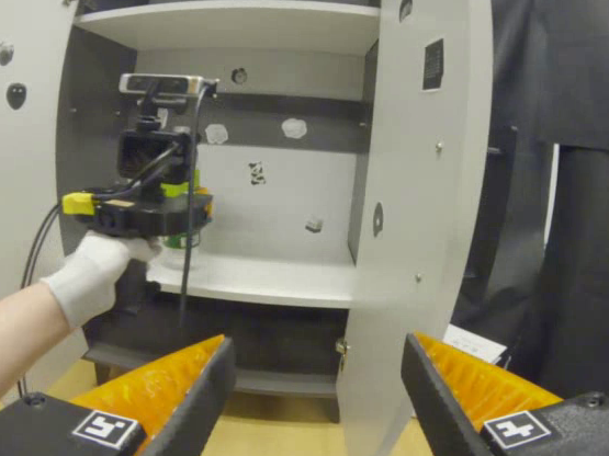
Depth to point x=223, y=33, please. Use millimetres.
524 mm.

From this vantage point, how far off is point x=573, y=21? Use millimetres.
628 mm.

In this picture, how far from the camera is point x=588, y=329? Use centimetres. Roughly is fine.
68 cm.

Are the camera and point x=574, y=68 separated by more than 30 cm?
Yes.

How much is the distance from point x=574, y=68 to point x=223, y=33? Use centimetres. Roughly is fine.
95 cm.

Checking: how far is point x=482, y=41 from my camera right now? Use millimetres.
154 mm.

